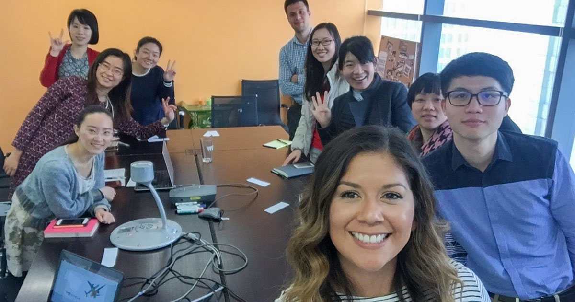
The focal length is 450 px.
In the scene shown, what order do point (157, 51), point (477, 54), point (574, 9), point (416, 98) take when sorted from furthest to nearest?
1. point (157, 51)
2. point (574, 9)
3. point (416, 98)
4. point (477, 54)

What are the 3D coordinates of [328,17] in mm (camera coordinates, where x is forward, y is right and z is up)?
(5660, 517, 1660)

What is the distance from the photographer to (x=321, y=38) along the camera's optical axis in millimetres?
2977

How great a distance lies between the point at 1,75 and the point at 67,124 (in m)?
2.88

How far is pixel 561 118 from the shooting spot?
8.64 feet

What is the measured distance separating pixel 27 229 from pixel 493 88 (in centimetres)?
205

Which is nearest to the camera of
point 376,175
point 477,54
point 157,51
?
point 376,175

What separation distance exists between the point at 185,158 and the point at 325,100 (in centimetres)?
101

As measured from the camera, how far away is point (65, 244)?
71.5 inches

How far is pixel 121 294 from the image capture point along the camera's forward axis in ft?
4.94

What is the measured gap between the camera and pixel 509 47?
3293mm

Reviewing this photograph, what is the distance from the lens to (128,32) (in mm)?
5102

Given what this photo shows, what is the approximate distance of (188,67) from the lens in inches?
212

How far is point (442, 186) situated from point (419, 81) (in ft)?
2.32

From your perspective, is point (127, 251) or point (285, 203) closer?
point (127, 251)

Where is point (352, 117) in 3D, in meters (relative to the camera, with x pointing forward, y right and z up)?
(2.61, 0.37, 0.19)

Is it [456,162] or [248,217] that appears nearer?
[456,162]

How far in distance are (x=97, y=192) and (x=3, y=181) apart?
5.31 feet

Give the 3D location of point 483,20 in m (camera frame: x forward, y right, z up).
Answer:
(3.33, 1.44, 0.96)

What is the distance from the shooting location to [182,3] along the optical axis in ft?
17.0

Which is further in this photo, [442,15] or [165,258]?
[442,15]

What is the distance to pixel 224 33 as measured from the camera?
17.7 ft

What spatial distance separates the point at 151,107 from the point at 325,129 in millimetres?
1734
